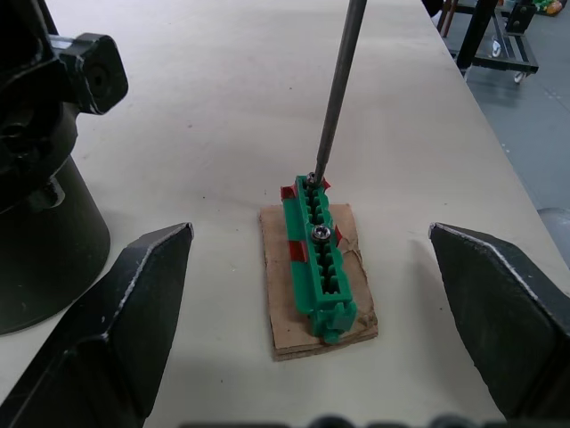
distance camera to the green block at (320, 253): 9.4 cm.
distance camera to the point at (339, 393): 8.1 cm.
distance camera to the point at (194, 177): 13.2 cm.
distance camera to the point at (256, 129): 15.6 cm.
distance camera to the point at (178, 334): 9.0 cm.
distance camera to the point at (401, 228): 11.7 cm.
